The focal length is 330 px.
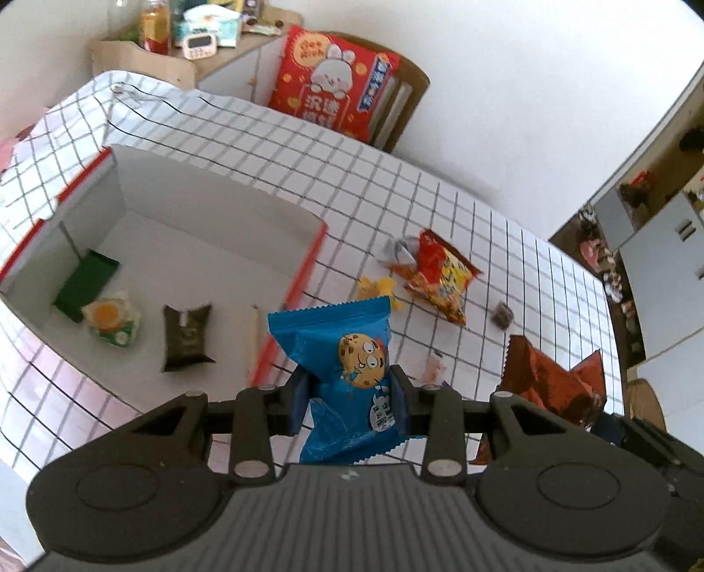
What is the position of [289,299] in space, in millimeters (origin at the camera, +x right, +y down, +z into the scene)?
(-46, 5, 256)

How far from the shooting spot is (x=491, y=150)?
106.2cm

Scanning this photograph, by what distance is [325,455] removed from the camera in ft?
0.420

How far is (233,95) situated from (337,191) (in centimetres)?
50.5

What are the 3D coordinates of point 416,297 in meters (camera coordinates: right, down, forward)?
(0.082, 0.006, 0.390)

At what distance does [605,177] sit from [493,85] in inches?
23.01

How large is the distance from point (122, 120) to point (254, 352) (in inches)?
19.28

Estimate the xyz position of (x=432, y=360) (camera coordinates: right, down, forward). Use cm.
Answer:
(10.2, 8.1, 38.4)

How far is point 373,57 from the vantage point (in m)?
0.820

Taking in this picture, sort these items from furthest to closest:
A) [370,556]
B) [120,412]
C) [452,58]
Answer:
[452,58], [120,412], [370,556]

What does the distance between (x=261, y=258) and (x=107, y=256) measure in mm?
200

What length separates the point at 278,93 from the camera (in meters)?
0.903

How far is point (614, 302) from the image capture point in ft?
6.041

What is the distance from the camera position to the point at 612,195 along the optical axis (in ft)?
6.863

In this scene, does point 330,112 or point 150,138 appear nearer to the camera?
point 150,138

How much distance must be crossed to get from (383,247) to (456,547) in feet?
1.339

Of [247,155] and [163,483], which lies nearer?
[163,483]

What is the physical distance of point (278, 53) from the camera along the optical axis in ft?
2.598

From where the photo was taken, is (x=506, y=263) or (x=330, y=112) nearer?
(x=506, y=263)

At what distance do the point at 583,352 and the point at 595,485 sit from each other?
0.568m

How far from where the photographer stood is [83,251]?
0.983 ft

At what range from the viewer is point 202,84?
53.3 cm

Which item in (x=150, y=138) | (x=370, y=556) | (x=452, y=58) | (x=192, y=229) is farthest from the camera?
(x=452, y=58)
